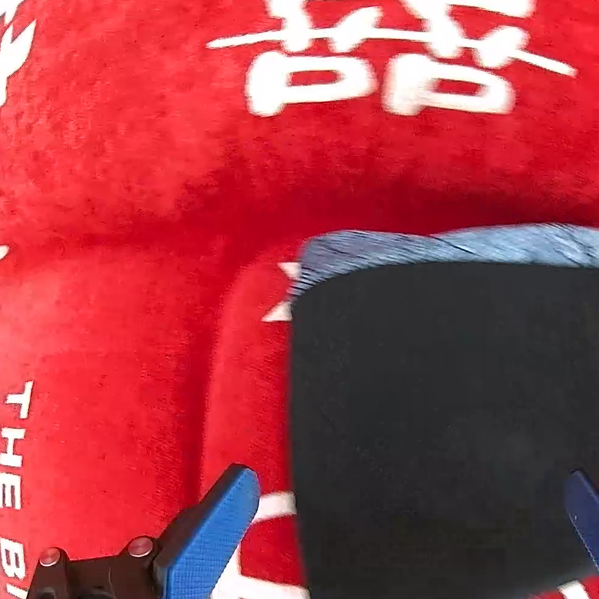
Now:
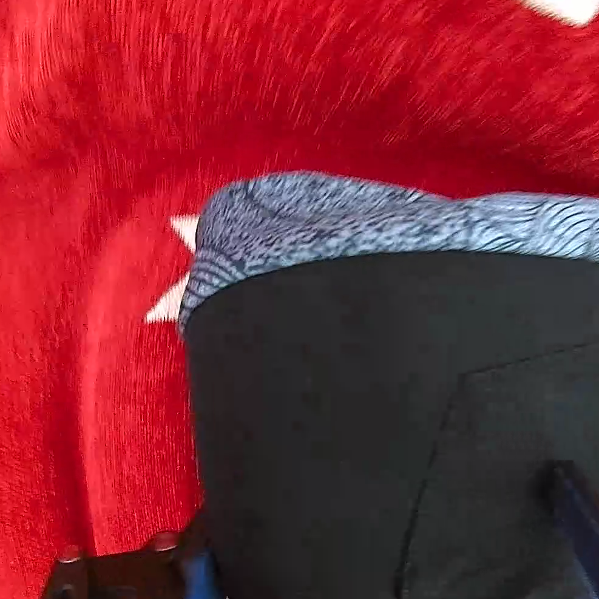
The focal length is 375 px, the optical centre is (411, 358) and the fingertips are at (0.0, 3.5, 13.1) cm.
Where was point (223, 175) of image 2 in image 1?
[311, 236]
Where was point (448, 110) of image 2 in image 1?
[438, 183]
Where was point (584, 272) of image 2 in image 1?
[536, 272]
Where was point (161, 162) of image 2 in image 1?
[274, 228]
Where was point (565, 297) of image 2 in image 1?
[518, 288]
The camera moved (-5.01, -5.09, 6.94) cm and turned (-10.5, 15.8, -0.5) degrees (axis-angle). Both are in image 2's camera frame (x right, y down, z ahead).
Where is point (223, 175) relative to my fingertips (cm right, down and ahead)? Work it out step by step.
Match in image 1: (311, 236)
Lens distortion: too large to triangulate
Depth by eye ≈ 13.4 cm
Right of the camera ≈ -8.2 cm
Down from the camera ≈ -8.0 cm
From the fingertips = (right, down, depth) - fingertips = (-8.2, -8.0, 13.4) - (0.0, 3.5, 13.1) = (-8.2, -11.5, 0.3) cm
Between the fingers? no
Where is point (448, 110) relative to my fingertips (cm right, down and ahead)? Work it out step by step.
Match in image 1: (438, 183)
Lens distortion: large, but it has little effect on this depth
Without the rotation = (438, 183) rotated by (10.5, -15.8, 0.5) degrees = (332, 85)
Parallax in x = 332 - 448 = -116 px
Pixels from centre = 332 - 411 = -79 px
Depth = (focal length · move right - pixels from centre · move ahead) / parallax = (375 · (-5.01) - (-79) · 6.94) / (-116) = (-1878.75 - (-548.26)) / (-116) = -1330.49 / (-116) = 11.5 cm
Right of the camera ≈ 1.4 cm
Down from the camera ≈ -9.1 cm
From the fingertips = (right, down, depth) - fingertips = (1.4, -9.1, 11.5) - (0.0, 3.5, 13.1) = (1.4, -12.6, -1.6) cm
Between the fingers? no
